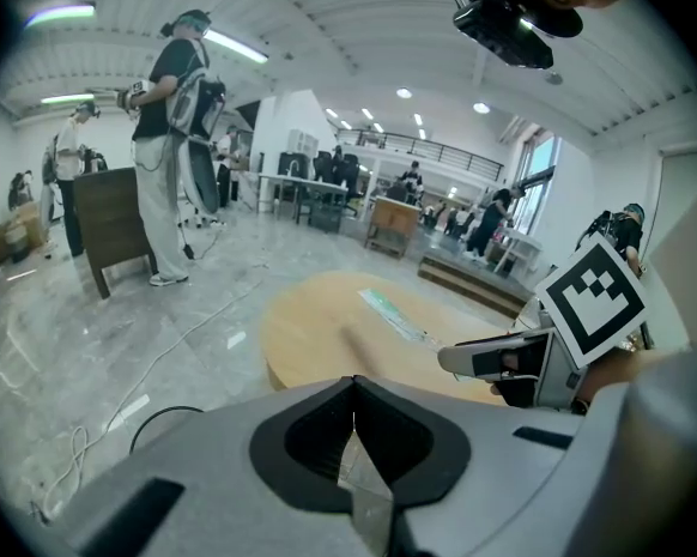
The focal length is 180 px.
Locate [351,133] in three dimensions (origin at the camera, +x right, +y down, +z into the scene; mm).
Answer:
(84, -4180, 4495)

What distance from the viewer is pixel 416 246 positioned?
2.72 metres

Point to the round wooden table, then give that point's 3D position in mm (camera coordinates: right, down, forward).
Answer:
(316, 334), at (-59, 105, 326)

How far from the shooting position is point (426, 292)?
178.0 centimetres

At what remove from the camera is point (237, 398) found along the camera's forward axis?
524 mm

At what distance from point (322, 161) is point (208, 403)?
3969 mm

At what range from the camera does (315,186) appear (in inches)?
108.03

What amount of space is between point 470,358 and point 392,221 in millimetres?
2430

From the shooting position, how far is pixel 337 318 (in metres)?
0.38

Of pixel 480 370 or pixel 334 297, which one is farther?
pixel 334 297

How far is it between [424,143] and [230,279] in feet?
18.03

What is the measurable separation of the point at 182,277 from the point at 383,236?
256.6 cm

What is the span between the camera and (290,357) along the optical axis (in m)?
0.27

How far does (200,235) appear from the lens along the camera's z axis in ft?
5.73

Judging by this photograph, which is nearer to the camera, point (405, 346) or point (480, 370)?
point (480, 370)

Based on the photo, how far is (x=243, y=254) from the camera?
156.2 cm

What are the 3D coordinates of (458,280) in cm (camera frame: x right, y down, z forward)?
(138.3, 1.9, 210.0)

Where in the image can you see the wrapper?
(399, 316)

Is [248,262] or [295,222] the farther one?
[295,222]
